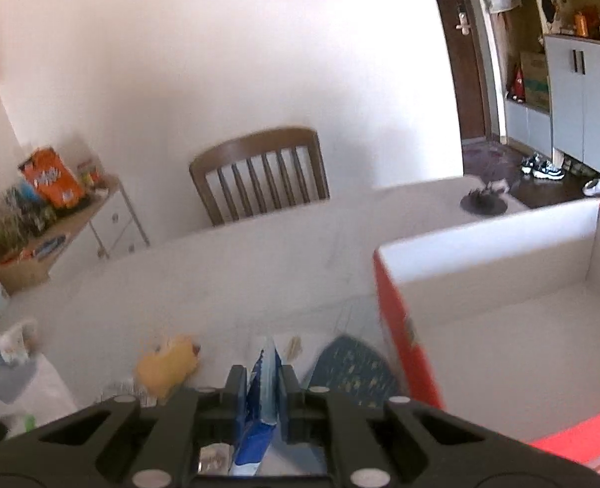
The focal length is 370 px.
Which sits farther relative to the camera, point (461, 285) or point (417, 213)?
point (417, 213)

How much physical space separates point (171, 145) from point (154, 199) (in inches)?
8.90

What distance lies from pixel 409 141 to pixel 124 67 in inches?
41.40

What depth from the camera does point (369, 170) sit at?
135.3cm

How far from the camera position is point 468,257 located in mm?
336

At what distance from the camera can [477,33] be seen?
96.87 inches

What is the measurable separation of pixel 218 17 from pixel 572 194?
227.2 centimetres

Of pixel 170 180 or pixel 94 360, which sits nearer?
pixel 94 360

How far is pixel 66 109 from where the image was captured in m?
1.11

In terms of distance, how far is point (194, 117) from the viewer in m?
1.20

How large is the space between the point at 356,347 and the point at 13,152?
56.53 inches

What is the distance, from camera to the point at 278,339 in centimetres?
41.6

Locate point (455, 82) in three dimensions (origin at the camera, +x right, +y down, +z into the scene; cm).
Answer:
(132.7, -138.8, 271.6)

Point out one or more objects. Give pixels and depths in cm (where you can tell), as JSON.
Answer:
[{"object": "blue packet", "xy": [261, 404], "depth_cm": 11.2}, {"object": "red box", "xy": [405, 340]}]

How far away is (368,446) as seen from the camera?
64 millimetres

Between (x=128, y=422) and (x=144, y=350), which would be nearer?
(x=128, y=422)

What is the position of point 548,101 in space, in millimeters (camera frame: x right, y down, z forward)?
(1760, -1049, 2020)

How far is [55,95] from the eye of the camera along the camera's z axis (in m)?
1.07
